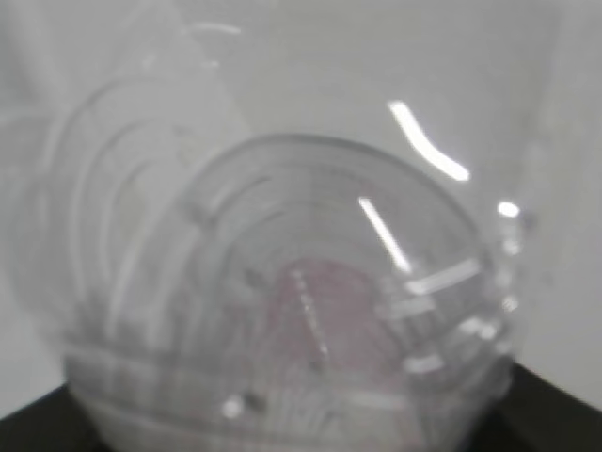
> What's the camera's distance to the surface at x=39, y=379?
12.1in, roughly.
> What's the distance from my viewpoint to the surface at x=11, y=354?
Depth: 11.4in.
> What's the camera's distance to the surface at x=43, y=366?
Around 12.3in.
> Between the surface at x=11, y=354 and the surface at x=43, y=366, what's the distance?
They're about 1.1in apart.
